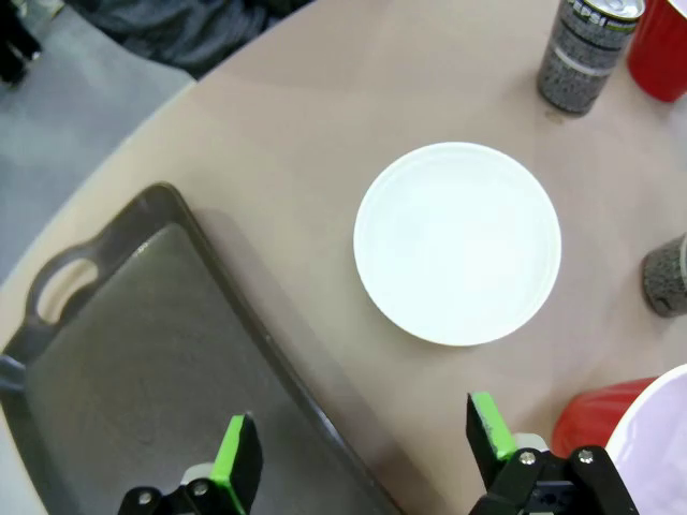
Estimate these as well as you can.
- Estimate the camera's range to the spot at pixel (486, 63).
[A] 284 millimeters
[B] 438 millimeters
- A
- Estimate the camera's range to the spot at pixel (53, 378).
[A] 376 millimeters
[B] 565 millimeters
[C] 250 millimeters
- C
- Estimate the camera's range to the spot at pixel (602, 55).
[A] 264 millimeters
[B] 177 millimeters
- B
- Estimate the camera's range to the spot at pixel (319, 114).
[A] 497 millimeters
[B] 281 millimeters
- B
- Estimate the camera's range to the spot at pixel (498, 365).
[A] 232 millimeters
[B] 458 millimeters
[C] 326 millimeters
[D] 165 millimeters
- A
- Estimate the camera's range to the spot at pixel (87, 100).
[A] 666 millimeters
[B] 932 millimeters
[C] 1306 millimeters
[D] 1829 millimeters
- C
